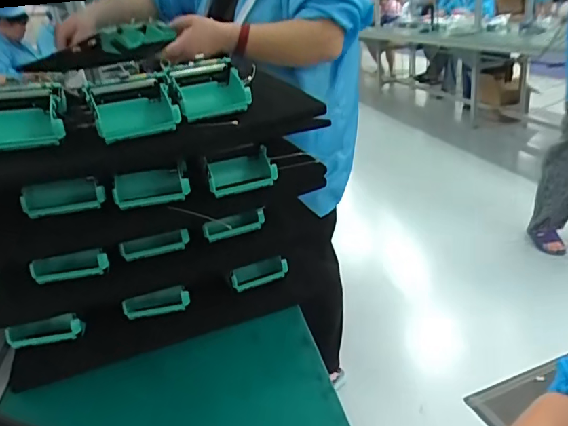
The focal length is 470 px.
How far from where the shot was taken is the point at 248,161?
0.506 m

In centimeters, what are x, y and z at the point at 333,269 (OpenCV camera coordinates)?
(14.4, 16.3, 134.8)

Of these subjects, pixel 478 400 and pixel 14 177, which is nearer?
pixel 14 177

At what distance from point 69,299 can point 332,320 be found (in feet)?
3.190

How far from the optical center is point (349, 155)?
126.6cm

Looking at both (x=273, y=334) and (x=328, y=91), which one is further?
(x=328, y=91)

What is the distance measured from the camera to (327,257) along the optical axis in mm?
1322

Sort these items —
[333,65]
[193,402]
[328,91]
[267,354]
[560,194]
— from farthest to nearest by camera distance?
[560,194]
[328,91]
[333,65]
[267,354]
[193,402]

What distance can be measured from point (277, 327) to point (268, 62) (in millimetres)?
866

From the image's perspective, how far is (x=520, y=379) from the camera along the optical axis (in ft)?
4.473

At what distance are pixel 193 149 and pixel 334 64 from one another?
69.7cm

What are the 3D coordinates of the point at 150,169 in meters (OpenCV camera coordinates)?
(-0.132, -0.043, 0.478)

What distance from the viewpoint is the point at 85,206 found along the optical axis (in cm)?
45.8

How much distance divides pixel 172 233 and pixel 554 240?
2.276 metres

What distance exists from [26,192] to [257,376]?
0.268 metres

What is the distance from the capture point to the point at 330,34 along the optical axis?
3.173ft

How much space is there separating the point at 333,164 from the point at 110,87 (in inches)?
34.03

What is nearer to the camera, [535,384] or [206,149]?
[206,149]

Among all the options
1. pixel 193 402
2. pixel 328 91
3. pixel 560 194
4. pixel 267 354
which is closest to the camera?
pixel 193 402

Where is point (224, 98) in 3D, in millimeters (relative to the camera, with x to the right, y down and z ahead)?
(-60, -117, 482)

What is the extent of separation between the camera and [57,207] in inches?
17.81

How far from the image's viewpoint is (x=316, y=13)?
1013mm

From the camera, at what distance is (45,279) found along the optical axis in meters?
0.475
